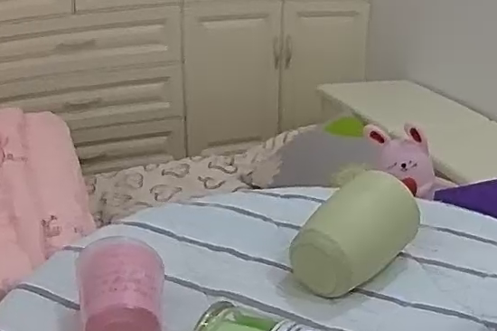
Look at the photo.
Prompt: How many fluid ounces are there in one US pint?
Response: 16 fluid ounces

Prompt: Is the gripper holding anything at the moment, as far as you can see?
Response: No, nothing visible

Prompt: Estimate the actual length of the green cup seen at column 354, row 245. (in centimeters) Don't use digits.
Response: Twelve centimetres.

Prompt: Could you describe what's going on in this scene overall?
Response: A striped, light-coloured surface holds a pink cup, a pale green container lying on its side and part of a green item at the bottom edge. Behind it are a smiling pink bunny toy, patterned fabric and a fluffy pink item on the left. Cream cabinets with drawers and doors stand along the back.

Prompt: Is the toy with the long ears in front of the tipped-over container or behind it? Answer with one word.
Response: Behind

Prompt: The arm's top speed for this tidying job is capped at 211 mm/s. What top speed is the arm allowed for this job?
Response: 211 mm/s

